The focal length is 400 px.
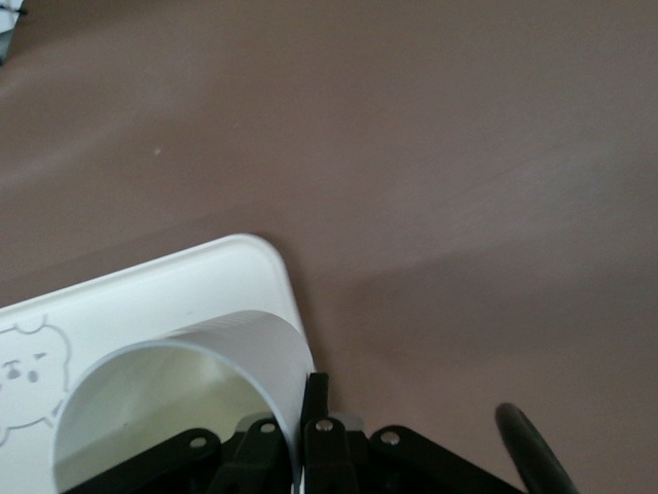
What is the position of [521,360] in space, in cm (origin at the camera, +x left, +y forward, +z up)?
(-13.1, 27.2, -7.7)

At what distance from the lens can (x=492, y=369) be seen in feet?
0.900

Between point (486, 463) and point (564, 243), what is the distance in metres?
0.161

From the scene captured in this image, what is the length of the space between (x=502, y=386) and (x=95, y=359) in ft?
0.995

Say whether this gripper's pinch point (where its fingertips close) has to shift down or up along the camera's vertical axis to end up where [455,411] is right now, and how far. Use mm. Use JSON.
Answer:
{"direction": "down", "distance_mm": 54}

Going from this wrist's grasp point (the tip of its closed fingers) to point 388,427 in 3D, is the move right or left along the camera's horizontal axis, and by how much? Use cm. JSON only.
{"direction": "right", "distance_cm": 2.7}

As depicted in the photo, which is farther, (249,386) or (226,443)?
(249,386)

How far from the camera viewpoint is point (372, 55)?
0.288 meters

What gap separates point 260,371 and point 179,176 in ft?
0.731

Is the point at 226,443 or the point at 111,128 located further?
the point at 111,128

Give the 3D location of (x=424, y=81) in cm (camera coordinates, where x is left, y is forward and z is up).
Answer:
(-6.6, 28.4, 11.9)

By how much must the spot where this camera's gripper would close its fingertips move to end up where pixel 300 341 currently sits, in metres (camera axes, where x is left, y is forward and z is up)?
(0.004, 0.030, 0.015)

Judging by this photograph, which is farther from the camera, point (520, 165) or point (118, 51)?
point (118, 51)

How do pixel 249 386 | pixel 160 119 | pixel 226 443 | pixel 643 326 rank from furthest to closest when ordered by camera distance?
1. pixel 160 119
2. pixel 643 326
3. pixel 249 386
4. pixel 226 443

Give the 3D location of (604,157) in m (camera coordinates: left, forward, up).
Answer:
(-0.186, 0.269, 0.062)

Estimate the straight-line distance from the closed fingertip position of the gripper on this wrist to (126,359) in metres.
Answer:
0.069

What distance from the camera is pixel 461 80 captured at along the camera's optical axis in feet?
0.921

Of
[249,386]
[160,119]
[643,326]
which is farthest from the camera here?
[160,119]

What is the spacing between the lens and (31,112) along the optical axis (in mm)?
315

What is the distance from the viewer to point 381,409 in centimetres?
28.2

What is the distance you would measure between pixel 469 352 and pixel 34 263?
340 mm

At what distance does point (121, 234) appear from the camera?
30.6 cm

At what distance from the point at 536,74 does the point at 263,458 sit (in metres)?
0.295

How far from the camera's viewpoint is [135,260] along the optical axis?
304 millimetres

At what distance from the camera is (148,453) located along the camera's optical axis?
0.105 meters

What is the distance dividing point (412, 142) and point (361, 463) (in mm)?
227

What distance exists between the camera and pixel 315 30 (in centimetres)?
29.2
